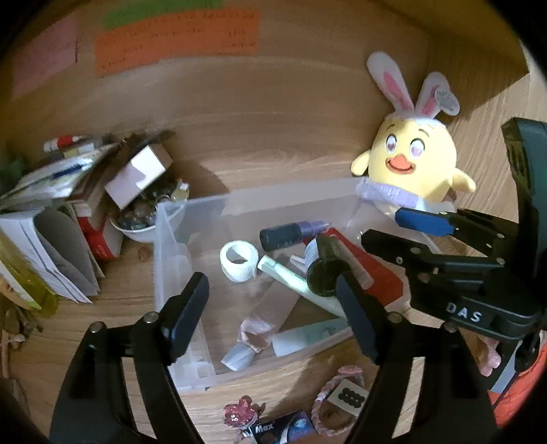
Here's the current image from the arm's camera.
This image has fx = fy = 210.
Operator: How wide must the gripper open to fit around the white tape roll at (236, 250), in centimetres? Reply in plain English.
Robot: The true width of the white tape roll at (236, 250) is 3.7 cm.
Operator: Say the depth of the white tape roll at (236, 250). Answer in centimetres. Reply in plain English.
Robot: The depth at the white tape roll at (236, 250) is 21.6 cm.
